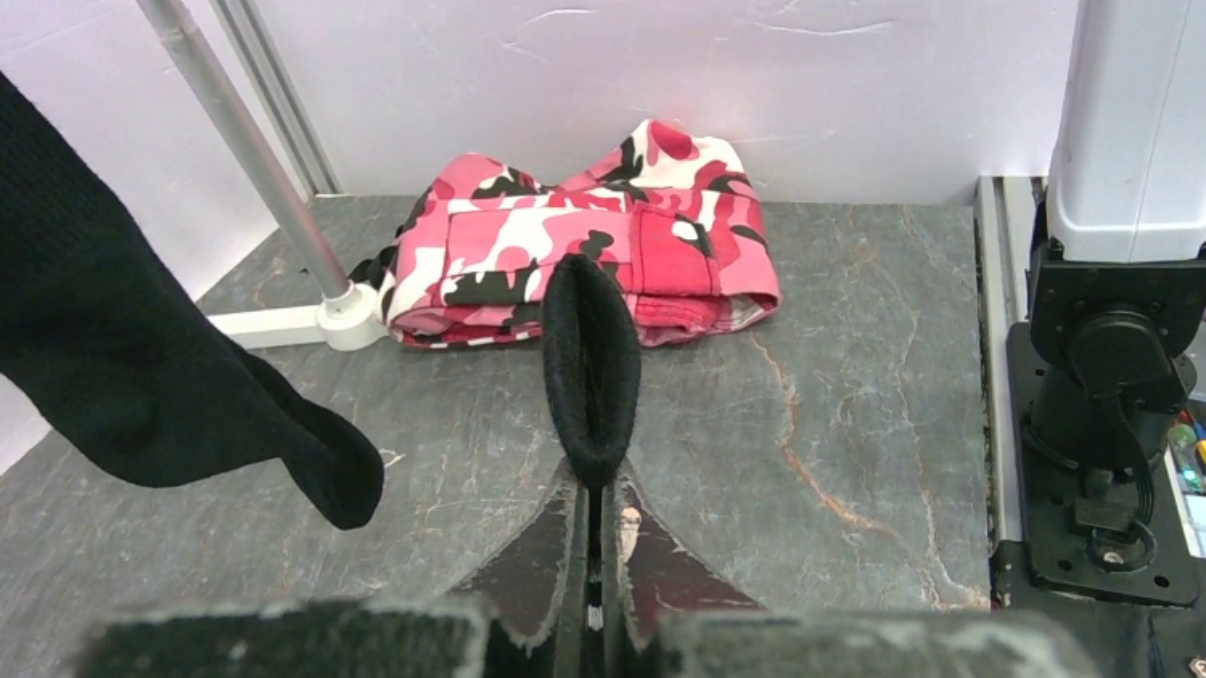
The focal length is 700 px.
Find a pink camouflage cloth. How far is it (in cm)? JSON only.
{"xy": [655, 214], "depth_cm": 55.5}
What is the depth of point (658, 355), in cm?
51.8
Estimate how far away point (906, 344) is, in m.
0.484
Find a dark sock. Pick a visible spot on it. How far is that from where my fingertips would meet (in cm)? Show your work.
Where the fingertips would meet: pixel (598, 473), depth ≈ 14.9 cm
Dark sock: pixel (44, 280), depth ≈ 20.1 cm
Forward = object depth − fingertip depth = 20.1 − 14.9 = 5.2 cm
Right of the fingertips ≈ -16.3 cm
Down from the fingertips ≈ -5.0 cm
Distance = √(forward² + right² + down²) = √(5.2² + (-16.3)² + (-5.0)²) = 17.8 cm
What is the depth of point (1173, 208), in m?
0.274
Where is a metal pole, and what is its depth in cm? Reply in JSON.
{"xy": [182, 39], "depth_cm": 41.1}
